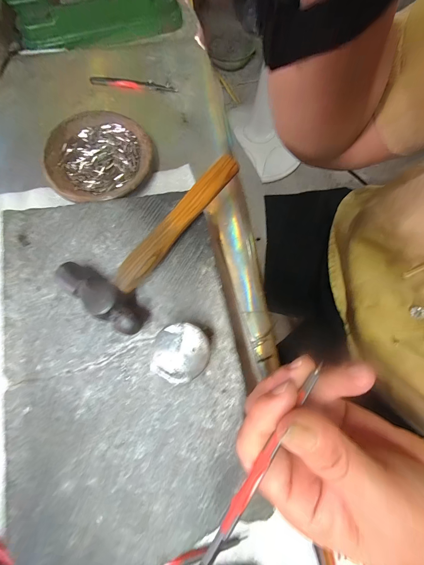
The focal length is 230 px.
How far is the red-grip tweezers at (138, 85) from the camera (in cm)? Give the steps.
Opposite edges: (89, 80), (176, 89)
Real size across the view ≈ 10.7 cm
Size in the image = √((176 − 89)² + (89 − 80)²) = 87 px
Depth = focal length × real size / size in the image = 230 × 10.7 / 87 = 28.3 cm
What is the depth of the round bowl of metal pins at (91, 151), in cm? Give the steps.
Opposite edges: (43, 156), (154, 156)
Real size across the view ≈ 12.1 cm
Size in the image = 154 − 43 = 111 px
Depth = focal length × real size / size in the image = 230 × 12.1 / 111 = 25.1 cm
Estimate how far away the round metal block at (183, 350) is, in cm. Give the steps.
Opposite edges: (180, 322), (180, 384)
Real size across the view ≈ 4.0 cm
Size in the image = 384 − 322 = 62 px
Depth = focal length × real size / size in the image = 230 × 4.0 / 62 = 14.8 cm
